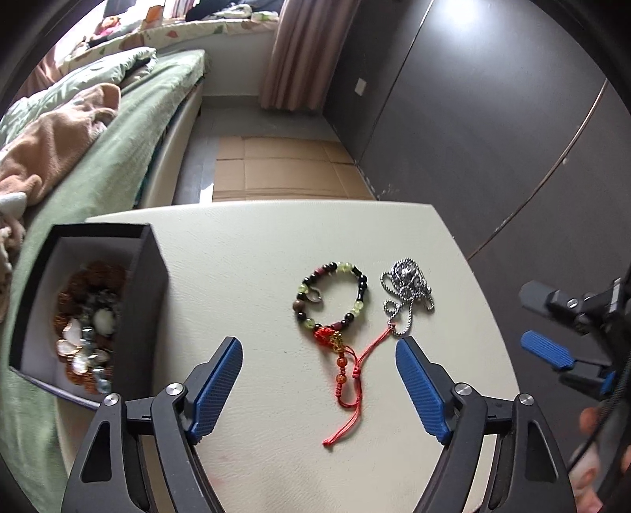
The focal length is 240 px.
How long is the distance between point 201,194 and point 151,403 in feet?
2.96

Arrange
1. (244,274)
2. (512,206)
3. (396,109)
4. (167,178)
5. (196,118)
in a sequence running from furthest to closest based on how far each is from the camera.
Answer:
(196,118) > (396,109) > (167,178) > (512,206) > (244,274)

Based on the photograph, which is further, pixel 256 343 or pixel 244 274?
pixel 244 274

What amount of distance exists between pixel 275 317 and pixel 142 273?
0.10 m

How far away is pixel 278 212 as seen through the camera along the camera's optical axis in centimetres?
23.2

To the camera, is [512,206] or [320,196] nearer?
[512,206]

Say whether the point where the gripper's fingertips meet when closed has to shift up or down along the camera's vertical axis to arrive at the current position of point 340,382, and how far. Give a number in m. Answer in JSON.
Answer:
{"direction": "down", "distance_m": 0.042}

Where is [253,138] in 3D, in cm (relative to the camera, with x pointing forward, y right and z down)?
(107.9, -33.0, -69.7)

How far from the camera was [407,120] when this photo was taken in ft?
2.42

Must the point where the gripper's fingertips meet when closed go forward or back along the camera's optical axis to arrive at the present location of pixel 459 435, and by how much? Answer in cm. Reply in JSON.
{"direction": "back", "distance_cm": 8.3}

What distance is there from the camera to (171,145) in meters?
0.55

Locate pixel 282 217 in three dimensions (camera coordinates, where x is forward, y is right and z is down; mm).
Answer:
(230, -34, -55)

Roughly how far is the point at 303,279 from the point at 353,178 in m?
1.00

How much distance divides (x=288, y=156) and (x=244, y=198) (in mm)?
369

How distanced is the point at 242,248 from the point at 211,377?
141 mm

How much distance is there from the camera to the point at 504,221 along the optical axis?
47.4cm

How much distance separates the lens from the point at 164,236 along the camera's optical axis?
186 millimetres

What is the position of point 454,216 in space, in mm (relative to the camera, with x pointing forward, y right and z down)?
(636, 412, -176)

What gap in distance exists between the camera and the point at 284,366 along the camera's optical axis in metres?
0.16

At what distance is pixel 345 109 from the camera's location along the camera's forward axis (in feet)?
3.76

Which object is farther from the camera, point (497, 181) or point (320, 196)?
point (320, 196)

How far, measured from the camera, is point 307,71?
1.06 m

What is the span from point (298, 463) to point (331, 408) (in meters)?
0.05

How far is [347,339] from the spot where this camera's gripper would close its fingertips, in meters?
0.06

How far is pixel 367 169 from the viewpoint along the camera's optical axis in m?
1.05

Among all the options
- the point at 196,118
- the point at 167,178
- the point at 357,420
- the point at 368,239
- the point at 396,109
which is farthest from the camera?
the point at 196,118

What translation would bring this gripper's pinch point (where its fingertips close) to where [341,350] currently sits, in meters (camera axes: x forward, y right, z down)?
(0.041, 0.018, 0.021)
